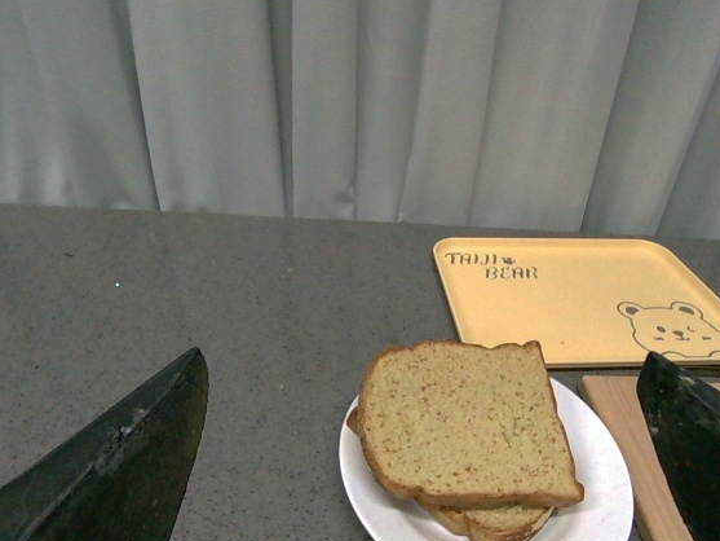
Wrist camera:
Prompt: what depth is the surface at (1, 341) at
Response: 49.1 centimetres.

Prompt: How far does the surface at (637, 69) lie from the point of view of this shot?
Response: 61.5 centimetres.

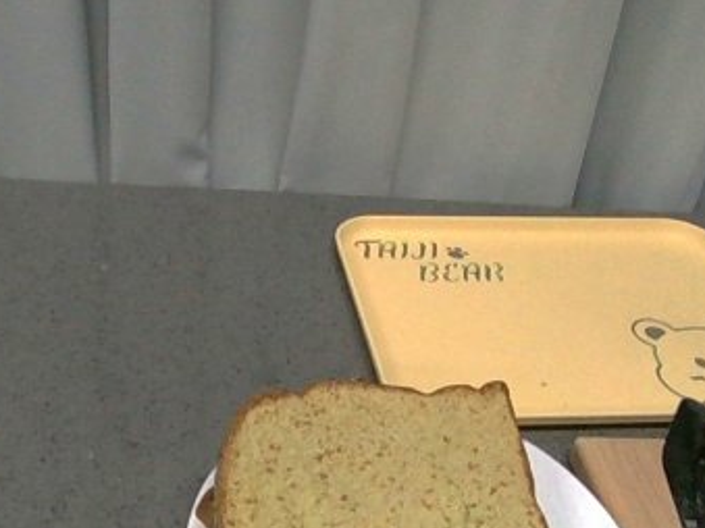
Prompt: what depth is the surface at (608, 11) at
Response: 66.9 centimetres.

Prompt: How far does the surface at (375, 102) lie from the point of view of this shot?
Response: 68.7 centimetres.

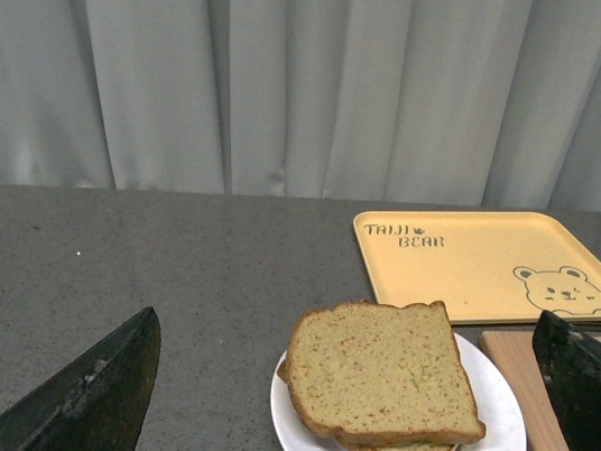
Prompt: what depth is the surface at (314, 140) at
Response: 67.8 centimetres.

Prompt: How far does the surface at (148, 244) lie from the point of view of this shot?
Response: 59.3 centimetres.

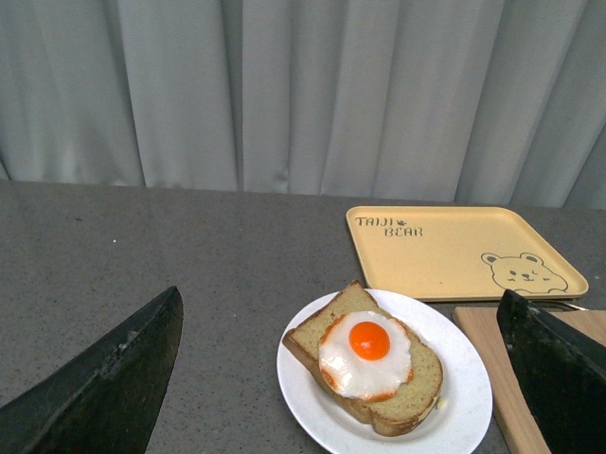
Prompt: what depth is the surface at (344, 15) at
Response: 55.3 centimetres.

Prompt: How far does the surface at (363, 439) lie from the point of view of this shot?
Response: 31.4 centimetres.

